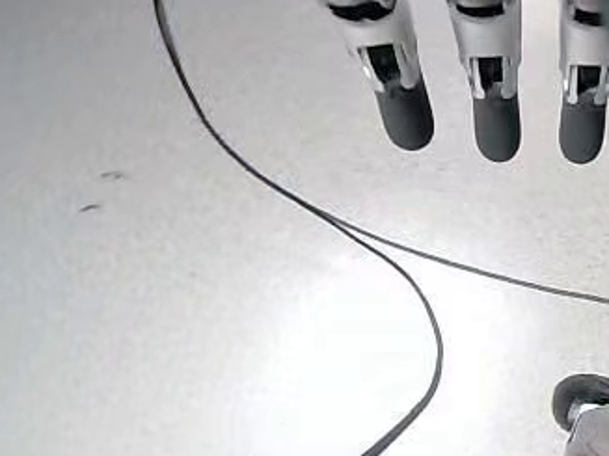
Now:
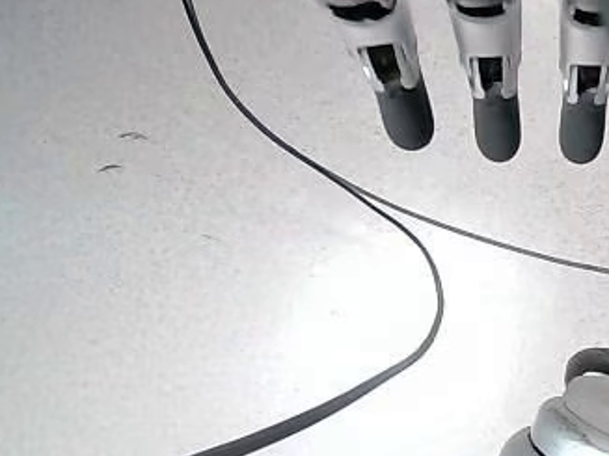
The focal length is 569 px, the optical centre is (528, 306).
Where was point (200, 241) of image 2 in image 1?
[184, 278]
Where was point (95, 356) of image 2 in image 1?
[78, 396]
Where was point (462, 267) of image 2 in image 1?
[451, 297]
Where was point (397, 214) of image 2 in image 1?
[382, 247]
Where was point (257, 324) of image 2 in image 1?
[243, 360]
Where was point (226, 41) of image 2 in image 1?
[208, 82]
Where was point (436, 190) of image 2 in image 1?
[420, 223]
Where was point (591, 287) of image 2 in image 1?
[574, 315]
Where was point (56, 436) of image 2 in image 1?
out of view
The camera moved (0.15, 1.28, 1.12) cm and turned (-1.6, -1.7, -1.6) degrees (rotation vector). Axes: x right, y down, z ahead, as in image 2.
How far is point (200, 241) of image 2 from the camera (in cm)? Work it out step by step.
In image 1: (184, 278)
Lens distortion: too large to triangulate
Estimated depth ≈ 64.9 cm
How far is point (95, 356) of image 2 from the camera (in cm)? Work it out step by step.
In image 1: (78, 396)
Lens distortion: too large to triangulate
Estimated depth ≈ 68.5 cm
